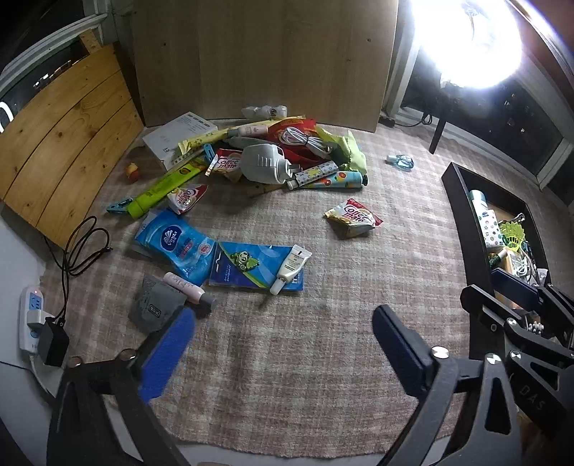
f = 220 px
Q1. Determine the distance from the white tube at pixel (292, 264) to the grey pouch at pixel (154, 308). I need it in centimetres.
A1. 16.8 cm

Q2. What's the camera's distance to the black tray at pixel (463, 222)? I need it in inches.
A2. 10.9 in

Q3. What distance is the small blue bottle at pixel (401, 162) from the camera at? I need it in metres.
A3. 0.349 m

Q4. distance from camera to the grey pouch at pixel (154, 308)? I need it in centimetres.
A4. 21.1 cm

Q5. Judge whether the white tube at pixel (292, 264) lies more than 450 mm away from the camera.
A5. no

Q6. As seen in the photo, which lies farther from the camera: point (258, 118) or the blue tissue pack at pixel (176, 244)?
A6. point (258, 118)

